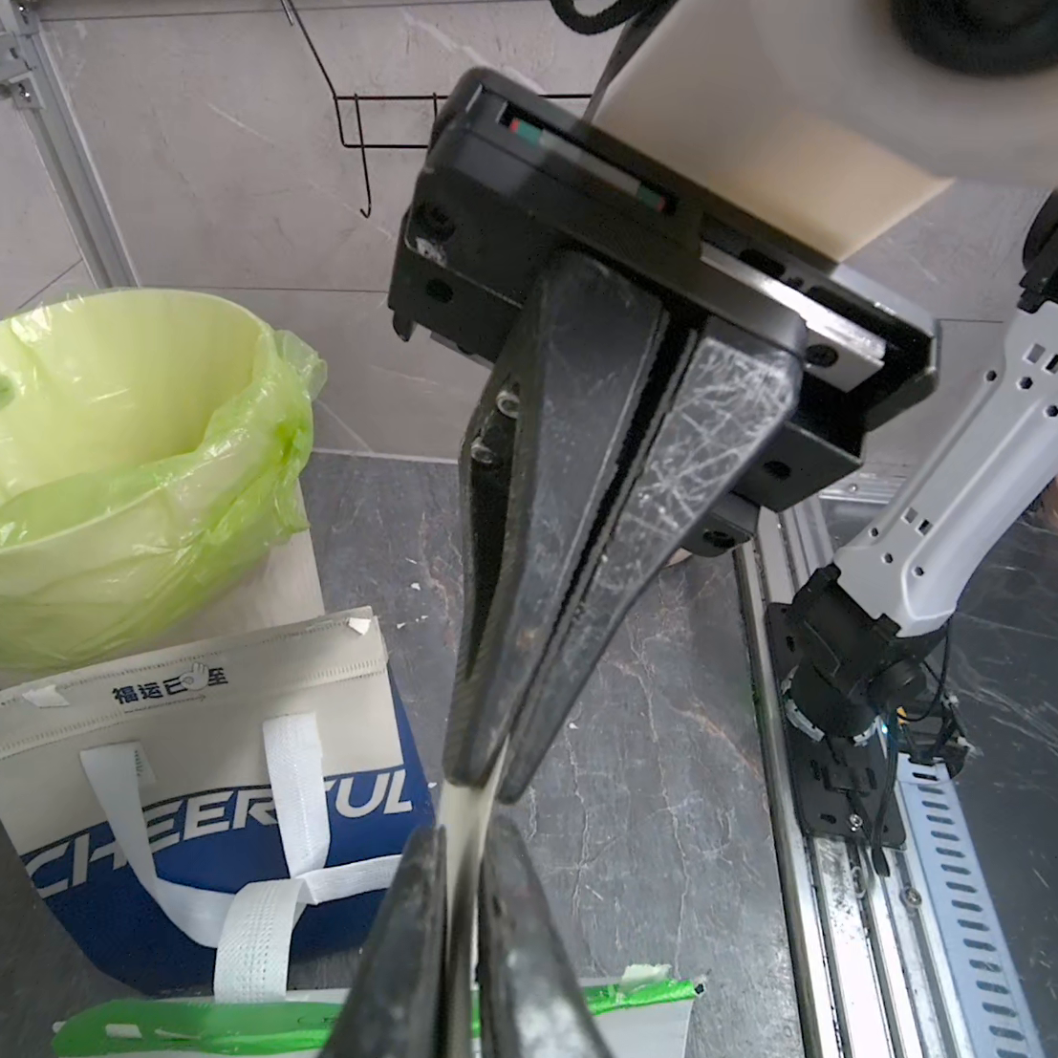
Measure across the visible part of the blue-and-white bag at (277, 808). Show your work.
Physical size ≈ 20.1 cm
Opposite edges: (26, 873), (423, 771)
Size in the image = sqrt((423 - 26)^2 + (873 - 771)^2) = 410 px
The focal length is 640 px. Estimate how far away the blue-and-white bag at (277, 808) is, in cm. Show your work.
Distance = focal length * physical size / size in the image = 640 * 20.1 / 410 = 31.4 cm
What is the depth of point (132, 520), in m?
0.324
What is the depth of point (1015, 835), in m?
0.469
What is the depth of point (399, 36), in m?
0.572
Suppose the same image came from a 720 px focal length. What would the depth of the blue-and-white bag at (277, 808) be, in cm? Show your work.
Distance = focal length * physical size / size in the image = 720 * 20.1 / 410 = 35.3 cm
